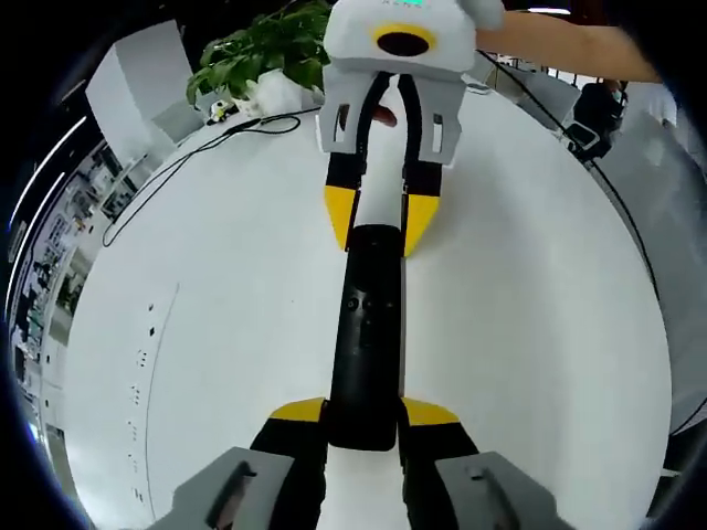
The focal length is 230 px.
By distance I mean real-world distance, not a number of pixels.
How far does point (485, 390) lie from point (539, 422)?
0.172ft

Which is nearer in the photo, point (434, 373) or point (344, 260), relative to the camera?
point (434, 373)

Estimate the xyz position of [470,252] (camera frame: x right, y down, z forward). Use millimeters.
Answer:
(83, -25, 175)

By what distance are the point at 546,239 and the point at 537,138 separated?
291 millimetres

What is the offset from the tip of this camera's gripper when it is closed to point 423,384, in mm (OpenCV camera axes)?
(38, 12, 7)

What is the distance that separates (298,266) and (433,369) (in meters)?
0.129

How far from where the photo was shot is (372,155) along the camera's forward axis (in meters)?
0.262

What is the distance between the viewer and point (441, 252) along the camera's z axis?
178 mm

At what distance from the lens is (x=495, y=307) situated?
0.491 ft

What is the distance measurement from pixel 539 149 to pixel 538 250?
0.823ft

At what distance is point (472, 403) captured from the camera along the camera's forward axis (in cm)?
12.1

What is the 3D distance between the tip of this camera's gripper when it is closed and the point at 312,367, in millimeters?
39

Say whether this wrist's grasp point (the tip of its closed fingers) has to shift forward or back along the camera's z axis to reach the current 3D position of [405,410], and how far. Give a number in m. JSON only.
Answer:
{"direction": "back", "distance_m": 0.029}

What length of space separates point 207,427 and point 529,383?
0.238 m

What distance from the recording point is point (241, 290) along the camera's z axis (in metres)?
0.181

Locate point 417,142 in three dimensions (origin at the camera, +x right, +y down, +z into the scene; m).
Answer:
(0.034, -0.095, 0.135)

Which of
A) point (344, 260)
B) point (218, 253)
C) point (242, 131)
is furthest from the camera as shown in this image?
point (242, 131)

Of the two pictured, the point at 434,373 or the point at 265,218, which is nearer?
the point at 434,373

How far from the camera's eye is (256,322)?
165 millimetres

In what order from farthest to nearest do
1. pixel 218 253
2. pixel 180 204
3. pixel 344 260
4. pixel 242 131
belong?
pixel 242 131, pixel 180 204, pixel 218 253, pixel 344 260

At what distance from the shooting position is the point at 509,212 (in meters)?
0.193

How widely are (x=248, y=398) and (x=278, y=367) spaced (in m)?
0.035

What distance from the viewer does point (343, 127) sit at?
5.03 inches

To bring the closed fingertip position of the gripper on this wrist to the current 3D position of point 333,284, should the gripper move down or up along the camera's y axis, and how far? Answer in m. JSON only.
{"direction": "up", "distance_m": 0.050}

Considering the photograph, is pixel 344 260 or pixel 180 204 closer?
pixel 344 260

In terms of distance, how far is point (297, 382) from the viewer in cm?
14.0

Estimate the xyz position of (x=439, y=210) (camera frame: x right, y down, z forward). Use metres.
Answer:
(0.067, -0.067, 0.201)
